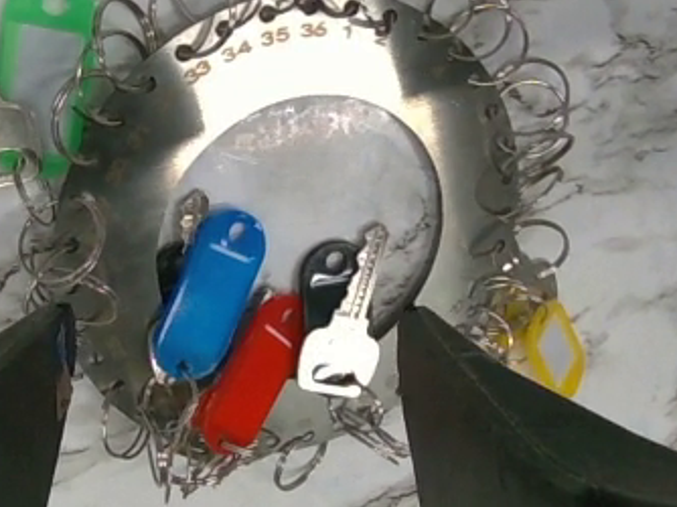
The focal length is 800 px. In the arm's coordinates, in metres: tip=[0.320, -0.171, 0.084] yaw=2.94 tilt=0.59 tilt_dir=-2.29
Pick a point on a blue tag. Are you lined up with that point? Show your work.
Blue tag: at (223, 260)
Going straight down, the gripper lands at: (160, 207)
Error right in the image ≈ 0.016 m
Error up in the image ≈ -0.016 m
Image right, in the arm's axes = (cos(yaw), sin(yaw)) = (cos(2.94), sin(2.94)) = (-0.980, 0.200)
Image up, in the arm's axes = (-sin(yaw), cos(yaw)) = (-0.200, -0.980)
Move = error right * image right + error up * image up = 0.016 * (-0.980, 0.200) + (-0.016) * (-0.200, -0.980) = (-0.012, 0.019) m
Goal = tip + move = (0.320, -0.171) + (-0.012, 0.019) = (0.308, -0.152) m
Length of the move = sqrt((-0.012)^2 + 0.019^2) = 0.022 m
Lined up (within 0.02 m)? 0.022 >= 0.02, so no
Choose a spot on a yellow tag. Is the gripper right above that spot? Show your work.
Yellow tag: at (552, 345)
Going straight down, the gripper lands at: (160, 207)
Error right in the image ≈ 0.135 m
Error up in the image ≈ -0.068 m
Image right, in the arm's axes = (cos(yaw), sin(yaw)) = (cos(2.94), sin(2.94)) = (-0.980, 0.200)
Image up, in the arm's axes = (-sin(yaw), cos(yaw)) = (-0.200, -0.980)
Move = error right * image right + error up * image up = 0.135 * (-0.980, 0.200) + (-0.068) * (-0.200, -0.980) = (-0.119, 0.094) m
Goal = tip + move = (0.320, -0.171) + (-0.119, 0.094) = (0.201, -0.077) m
Length of the move = sqrt((-0.119)^2 + 0.094^2) = 0.152 m
Lined up (within 0.02 m)? 0.152 >= 0.02, so no
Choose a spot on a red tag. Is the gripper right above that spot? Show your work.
Red tag: at (236, 406)
Going straight down, the gripper lands at: (160, 207)
Error right in the image ≈ 0.016 m
Error up in the image ≈ -0.056 m
Image right, in the arm's axes = (cos(yaw), sin(yaw)) = (cos(2.94), sin(2.94)) = (-0.980, 0.200)
Image up, in the arm's axes = (-sin(yaw), cos(yaw)) = (-0.200, -0.980)
Move = error right * image right + error up * image up = 0.016 * (-0.980, 0.200) + (-0.056) * (-0.200, -0.980) = (-0.004, 0.058) m
Goal = tip + move = (0.320, -0.171) + (-0.004, 0.058) = (0.316, -0.113) m
Length of the move = sqrt((-0.004)^2 + 0.058^2) = 0.058 m
Lined up (within 0.02 m)? 0.058 >= 0.02, so no
